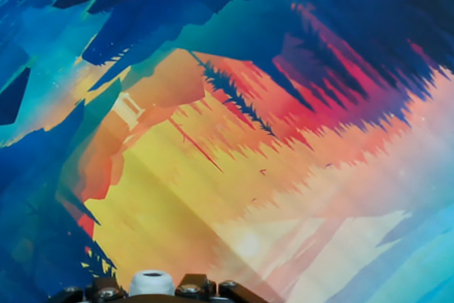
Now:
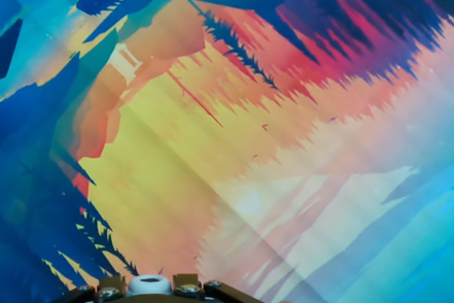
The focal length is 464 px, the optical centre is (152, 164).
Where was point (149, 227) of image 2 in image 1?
[151, 267]
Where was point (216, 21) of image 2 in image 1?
[215, 71]
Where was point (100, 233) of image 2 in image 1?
[104, 271]
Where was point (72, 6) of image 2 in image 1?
[78, 57]
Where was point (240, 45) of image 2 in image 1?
[238, 94]
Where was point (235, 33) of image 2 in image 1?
[233, 83]
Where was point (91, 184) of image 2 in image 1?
[96, 224]
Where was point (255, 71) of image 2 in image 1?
[253, 119]
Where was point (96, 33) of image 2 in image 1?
[100, 82]
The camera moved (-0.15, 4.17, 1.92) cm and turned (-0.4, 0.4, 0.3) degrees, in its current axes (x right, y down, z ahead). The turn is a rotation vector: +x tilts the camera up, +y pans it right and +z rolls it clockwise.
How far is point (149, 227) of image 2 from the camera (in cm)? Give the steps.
Same point in image 1: (151, 267)
Lens distortion: small
With the camera's turn undone = (151, 267) rotated by (0.4, -0.4, -0.3) degrees = (148, 264)
Parallax in y = 264 − 227 = 37 px
Pixels from centre = 264 − 164 = 100 px
Depth = (focal length × move down − pixels from centre × move ahead) ÷ parallax = (464 × 4.17 − 100 × 1.92) ÷ 37 = (1934.88 − 192) ÷ 37 = 1742.88 ÷ 37 = 47.1 cm
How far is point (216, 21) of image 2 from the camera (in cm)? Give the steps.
Same point in image 1: (215, 71)
Lens distortion: small
With the camera's turn undone = (215, 71) rotated by (0.4, -0.4, -0.3) degrees = (211, 67)
Parallax in y = 67 − 21 = 46 px
Pixels from centre = 67 − 164 = -97 px
Depth = (focal length × move down − pixels from centre × move ahead) ÷ parallax = (464 × 4.17 − (-97) × 1.92) ÷ 46 = (1934.88 − (-186.24)) ÷ 46 = 2121.12 ÷ 46 = 46.1 cm
